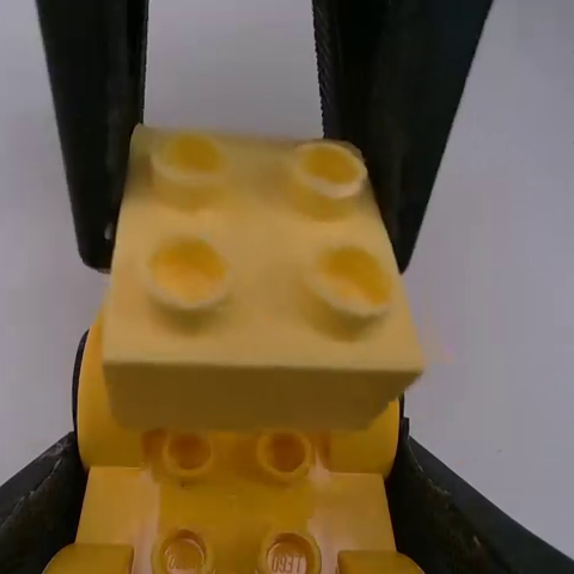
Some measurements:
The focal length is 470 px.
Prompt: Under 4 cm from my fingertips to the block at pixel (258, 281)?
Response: Nope.

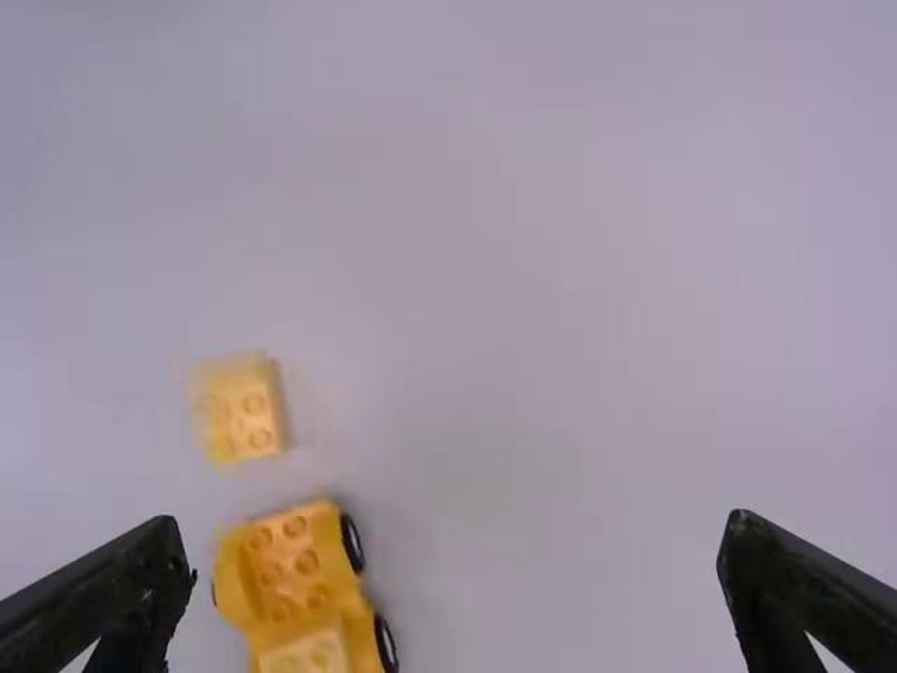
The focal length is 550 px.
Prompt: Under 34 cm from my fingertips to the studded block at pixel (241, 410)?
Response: Yep.

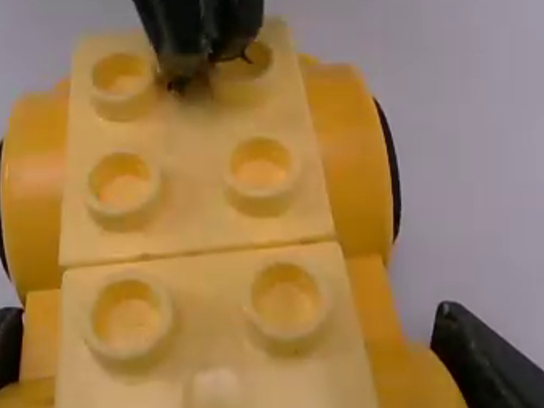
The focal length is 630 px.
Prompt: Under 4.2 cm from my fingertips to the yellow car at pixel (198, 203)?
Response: Yep.

